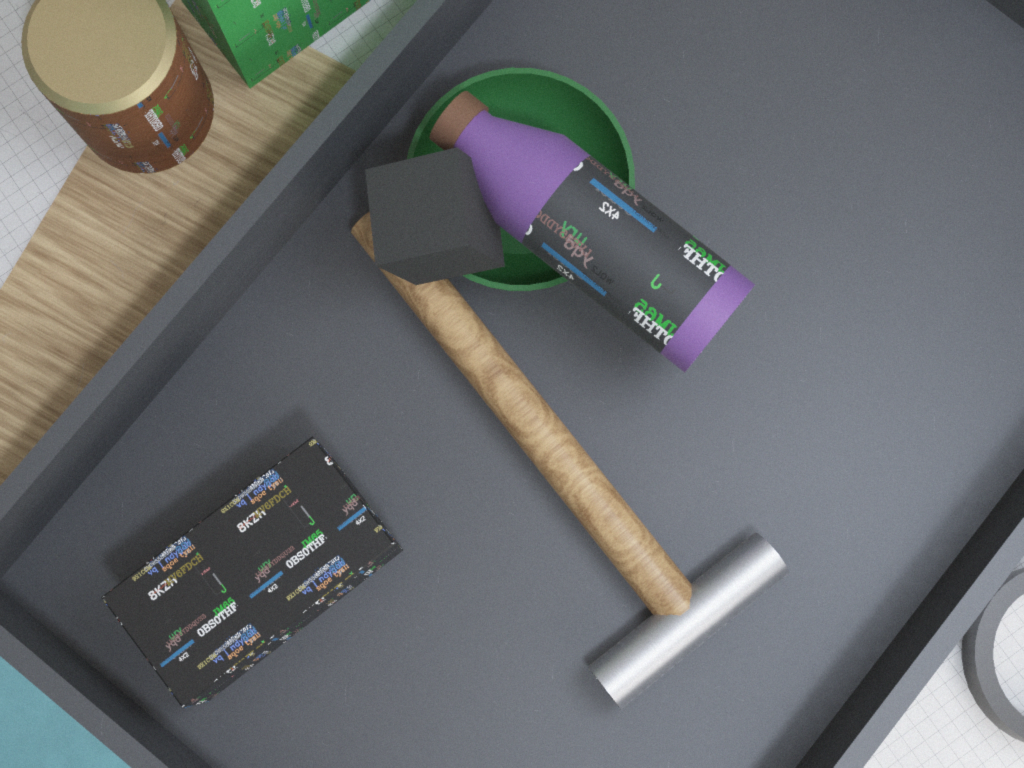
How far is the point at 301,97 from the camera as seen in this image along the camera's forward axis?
87.4 cm

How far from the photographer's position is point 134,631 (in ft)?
2.495

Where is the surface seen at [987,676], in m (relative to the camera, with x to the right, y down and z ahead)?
(0.239, 0.147, 0.809)

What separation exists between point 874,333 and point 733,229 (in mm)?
93

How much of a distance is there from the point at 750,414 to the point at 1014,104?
8.84 inches

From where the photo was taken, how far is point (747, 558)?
31.91 inches

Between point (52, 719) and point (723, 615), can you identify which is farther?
point (52, 719)

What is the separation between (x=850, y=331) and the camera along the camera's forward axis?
853 mm

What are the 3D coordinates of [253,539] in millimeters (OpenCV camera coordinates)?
(-123, 74, 767)

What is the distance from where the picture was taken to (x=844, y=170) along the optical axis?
0.866 metres

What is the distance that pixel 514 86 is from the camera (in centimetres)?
84.3

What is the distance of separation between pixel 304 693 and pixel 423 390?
16.8 centimetres

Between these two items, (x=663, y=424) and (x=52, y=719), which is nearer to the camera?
(x=663, y=424)

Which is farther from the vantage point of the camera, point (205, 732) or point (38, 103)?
point (38, 103)

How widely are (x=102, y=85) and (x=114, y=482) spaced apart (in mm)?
209

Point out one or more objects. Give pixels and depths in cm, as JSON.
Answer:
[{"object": "box", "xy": [252, 574], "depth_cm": 76.5}, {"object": "bottle", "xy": [596, 231], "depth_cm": 75.7}]

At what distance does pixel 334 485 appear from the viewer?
0.771 metres

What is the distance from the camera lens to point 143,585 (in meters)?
0.764
